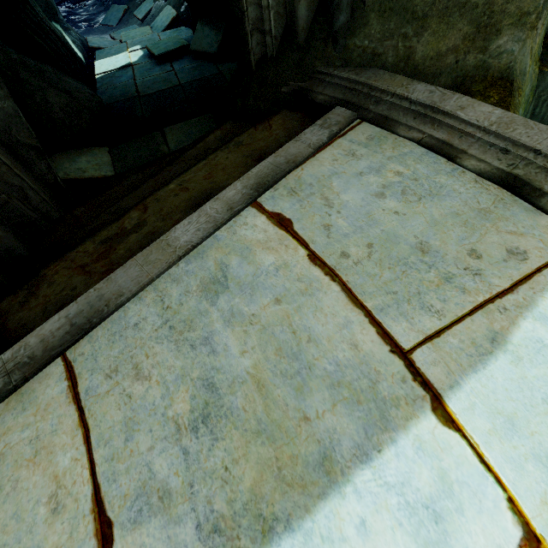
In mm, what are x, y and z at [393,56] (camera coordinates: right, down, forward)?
(1007, -1830, 2311)

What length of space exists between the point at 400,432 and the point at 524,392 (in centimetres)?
56

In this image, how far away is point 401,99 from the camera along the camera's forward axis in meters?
2.15

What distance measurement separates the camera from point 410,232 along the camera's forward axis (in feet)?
5.41

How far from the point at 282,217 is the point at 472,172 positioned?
131 cm

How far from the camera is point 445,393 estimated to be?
118 cm

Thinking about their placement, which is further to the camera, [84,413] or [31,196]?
[31,196]

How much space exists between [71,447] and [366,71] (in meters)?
3.26

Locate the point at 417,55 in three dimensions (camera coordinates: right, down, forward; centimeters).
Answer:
(118, -180, 226)

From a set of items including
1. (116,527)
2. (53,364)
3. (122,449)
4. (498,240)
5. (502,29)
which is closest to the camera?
(116,527)

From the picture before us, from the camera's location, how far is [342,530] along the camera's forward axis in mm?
989

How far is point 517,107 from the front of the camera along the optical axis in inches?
88.6

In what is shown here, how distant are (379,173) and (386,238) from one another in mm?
594

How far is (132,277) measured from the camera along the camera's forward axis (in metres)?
1.66

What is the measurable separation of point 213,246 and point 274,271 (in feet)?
1.49

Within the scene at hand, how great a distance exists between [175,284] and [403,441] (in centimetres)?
138

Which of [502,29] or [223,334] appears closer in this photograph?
[223,334]

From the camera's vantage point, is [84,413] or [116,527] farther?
[84,413]

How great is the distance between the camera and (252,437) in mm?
1176

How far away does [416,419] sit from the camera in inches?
44.9

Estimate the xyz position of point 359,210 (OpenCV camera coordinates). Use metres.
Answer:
(0.56, -0.42, 1.79)

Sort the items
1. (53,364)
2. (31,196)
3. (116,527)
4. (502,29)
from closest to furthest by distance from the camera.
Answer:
1. (116,527)
2. (53,364)
3. (502,29)
4. (31,196)

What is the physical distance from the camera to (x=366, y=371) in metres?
1.26
